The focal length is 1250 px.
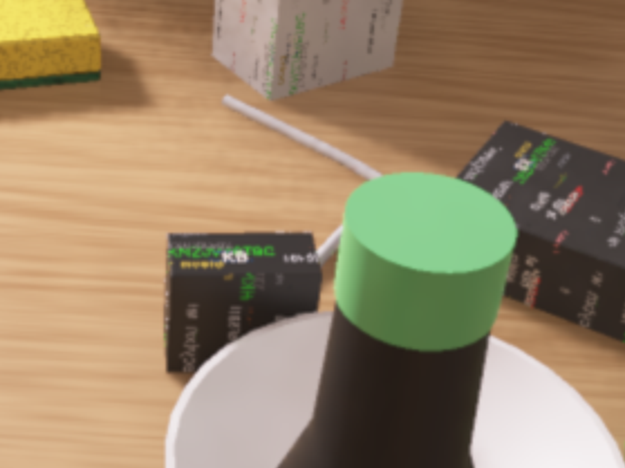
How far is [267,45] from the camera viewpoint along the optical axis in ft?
2.274

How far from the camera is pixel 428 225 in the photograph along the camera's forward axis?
0.219m

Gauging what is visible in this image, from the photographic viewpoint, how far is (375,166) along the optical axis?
0.664 metres

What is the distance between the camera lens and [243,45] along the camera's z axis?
714mm

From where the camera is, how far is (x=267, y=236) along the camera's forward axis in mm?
516

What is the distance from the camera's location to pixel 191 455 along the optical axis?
0.450 meters

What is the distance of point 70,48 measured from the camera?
68.9 cm
